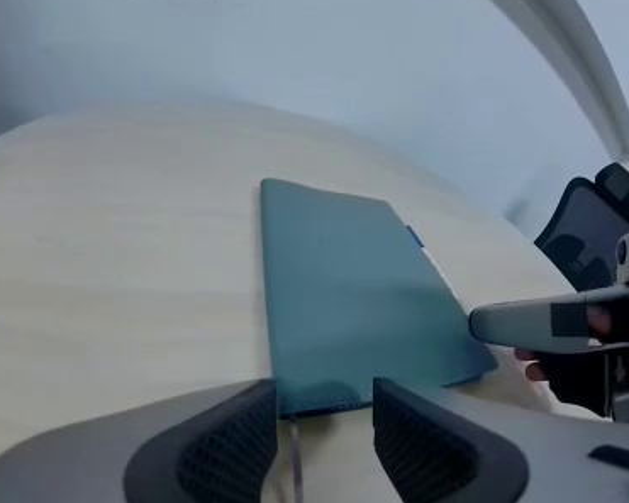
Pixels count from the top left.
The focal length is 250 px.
Prompt: How far does the camera sit from pixel column 402, row 200?
Response: 38.5 cm

Prompt: How far does the camera sit from the teal-grey notebook seen at column 348, row 293?
Response: 17.1 cm

Prompt: How far does the camera sit from pixel column 506, row 97?
Response: 73.6 cm

Prompt: How far does the camera sit from pixel column 450, row 276?
Response: 25.5 cm

